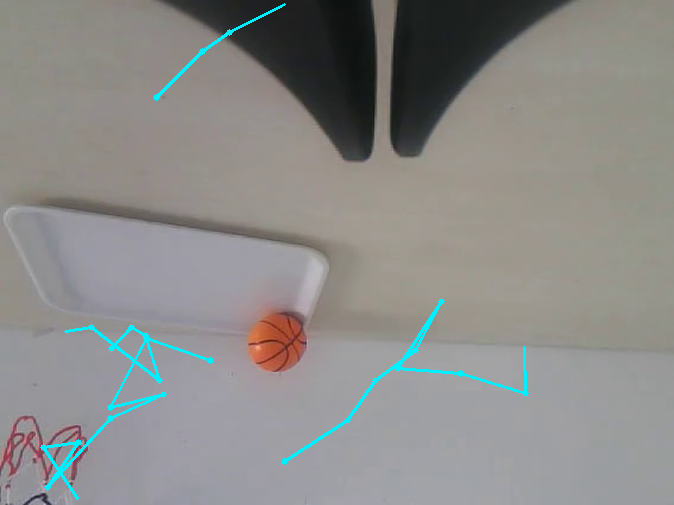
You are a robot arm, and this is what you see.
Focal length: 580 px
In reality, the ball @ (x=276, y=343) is 59mm wide.
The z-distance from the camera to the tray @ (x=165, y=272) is 555mm.
